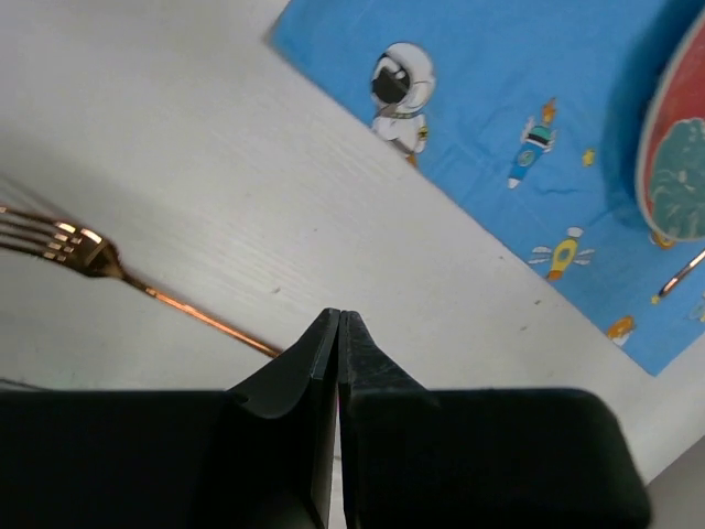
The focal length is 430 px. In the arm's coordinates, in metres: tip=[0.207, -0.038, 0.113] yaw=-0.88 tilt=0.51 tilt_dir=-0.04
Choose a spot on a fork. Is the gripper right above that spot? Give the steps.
Fork: at (69, 245)
Spot straight below the gripper: (278, 212)
Gap right in the image ≈ -0.102 m
Gap up in the image ≈ -0.003 m
Image right, in the arm's axes = (cos(yaw), sin(yaw)) = (cos(-0.88), sin(-0.88)) = (0.637, -0.771)
Image up, in the arm's axes = (-sin(yaw), cos(yaw)) = (0.771, 0.637)
Move = gap right · image right + gap up · image up = -0.102 · (0.637, -0.771) + (-0.003) · (0.771, 0.637) = (-0.067, 0.077) m
Goal = tip + move = (0.207, -0.038) + (-0.067, 0.077) = (0.140, 0.039) m
Distance to move = √((-0.067)² + 0.077²) = 0.102 m
Lined up (within 0.02 m)? 0.102 ≥ 0.02, so no
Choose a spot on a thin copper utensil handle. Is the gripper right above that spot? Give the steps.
Thin copper utensil handle: at (130, 280)
Spot straight below the gripper: (278, 212)
Gap right in the image ≈ -0.081 m
Gap up in the image ≈ -0.027 m
Image right, in the arm's axes = (cos(yaw), sin(yaw)) = (cos(-0.88), sin(-0.88)) = (0.637, -0.771)
Image up, in the arm's axes = (-sin(yaw), cos(yaw)) = (0.771, 0.637)
Move = gap right · image right + gap up · image up = -0.081 · (0.637, -0.771) + (-0.027) · (0.771, 0.637) = (-0.072, 0.045) m
Goal = tip + move = (0.207, -0.038) + (-0.072, 0.045) = (0.135, 0.007) m
Distance to move = √((-0.072)² + 0.045²) = 0.085 m
Lined up (within 0.02 m)? 0.085 ≥ 0.02, so no
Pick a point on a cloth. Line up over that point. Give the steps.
Cloth: at (512, 99)
Spot straight below the gripper: (278, 212)
Gap right in the image ≈ 0.139 m
Gap up in the image ≈ 0.051 m
Image right, in the arm's axes = (cos(yaw), sin(yaw)) = (cos(-0.88), sin(-0.88)) = (0.637, -0.771)
Image up, in the arm's axes = (-sin(yaw), cos(yaw)) = (0.771, 0.637)
Move = gap right · image right + gap up · image up = 0.139 · (0.637, -0.771) + 0.051 · (0.771, 0.637) = (0.128, -0.075) m
Goal = tip + move = (0.207, -0.038) + (0.128, -0.075) = (0.335, -0.113) m
Distance to move = √(0.128² + (-0.075)²) = 0.148 m
Lined up to begin with (within 0.02 m)? 0.148 ≥ 0.02, so no
